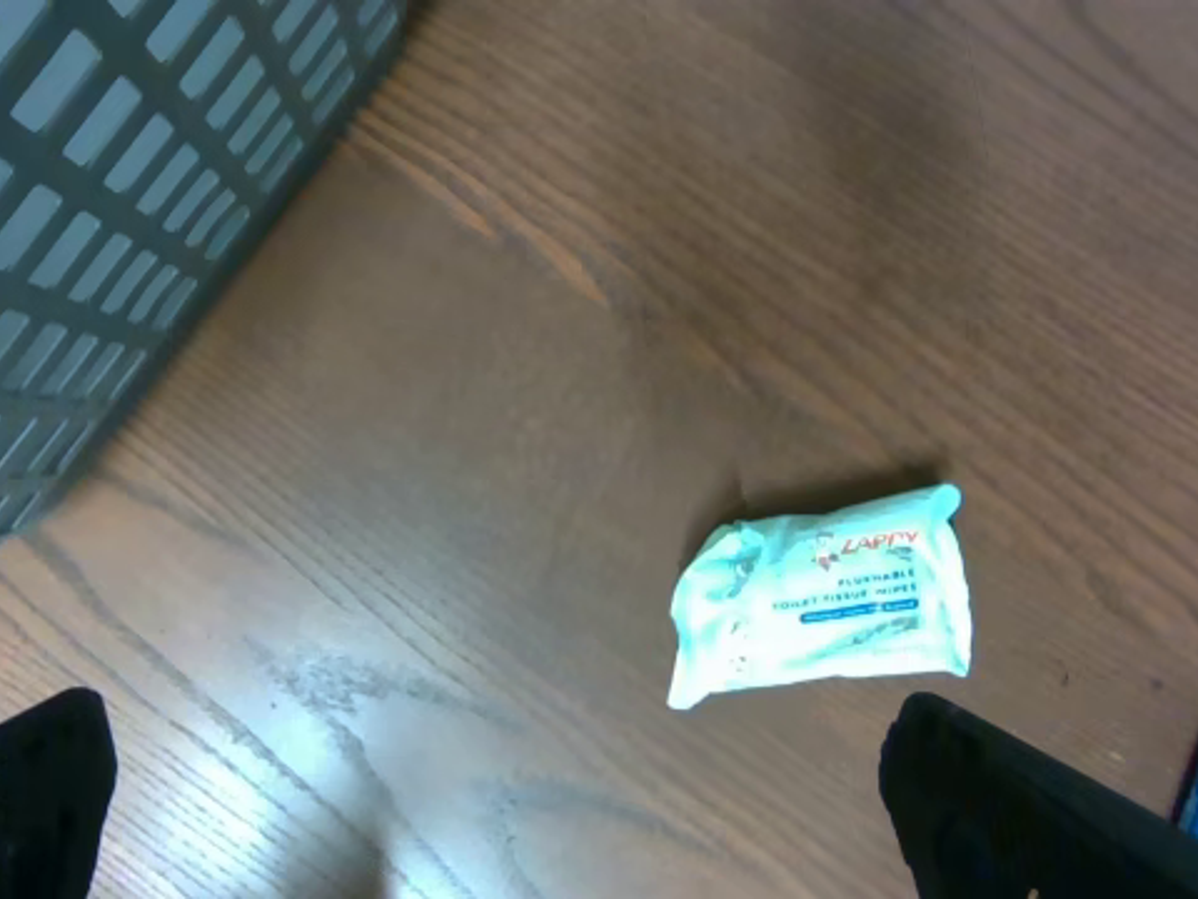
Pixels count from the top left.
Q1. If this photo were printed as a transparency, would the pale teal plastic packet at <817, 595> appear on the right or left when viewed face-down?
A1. Left.

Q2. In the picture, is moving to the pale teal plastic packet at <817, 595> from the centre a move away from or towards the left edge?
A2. Away from.

